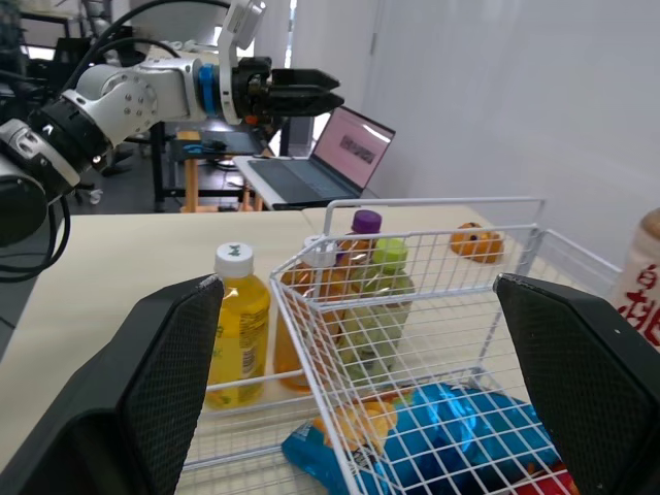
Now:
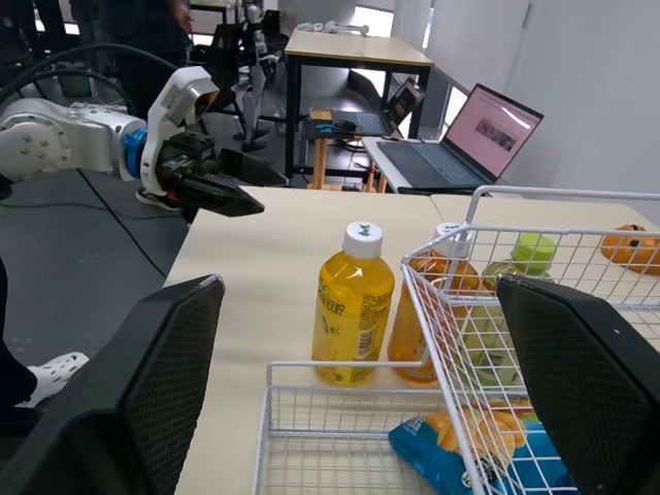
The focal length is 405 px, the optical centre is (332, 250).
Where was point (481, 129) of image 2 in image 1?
[344, 145]
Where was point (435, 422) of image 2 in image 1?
[321, 424]
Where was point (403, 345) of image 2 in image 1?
[286, 357]
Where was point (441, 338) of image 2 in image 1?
[311, 344]
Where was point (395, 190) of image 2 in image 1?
[270, 207]
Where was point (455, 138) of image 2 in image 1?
[322, 154]
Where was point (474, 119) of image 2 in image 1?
[338, 135]
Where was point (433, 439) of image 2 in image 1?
[320, 441]
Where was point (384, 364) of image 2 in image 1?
[267, 378]
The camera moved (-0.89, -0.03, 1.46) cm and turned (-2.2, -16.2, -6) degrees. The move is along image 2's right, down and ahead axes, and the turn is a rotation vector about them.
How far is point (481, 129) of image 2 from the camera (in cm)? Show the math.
In image 1: (344, 145)
Lens distortion: small
Corrected for the turn = (344, 145) rotated by (2.2, 16.2, 6) degrees = (476, 130)
Parallax in x = 476 - 481 = -5 px, too small to triangulate
Depth ~ 113.0 cm
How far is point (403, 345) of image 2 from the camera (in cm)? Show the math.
In image 1: (286, 357)
Lens distortion: small
Corrected for the turn = (286, 357) rotated by (2.2, 16.2, 6) degrees = (391, 342)
Parallax in x = 391 - 403 = -12 px
Pixels from centre = 391 - 332 = 59 px
Depth = (focal length * move right - pixels from centre * move ahead) / parallax = (405 * (-0.89) - 59 * 1.46) / (-12) = (-360.45 - 86.14) / (-12) = -446.59 / (-12) = 37.2 cm
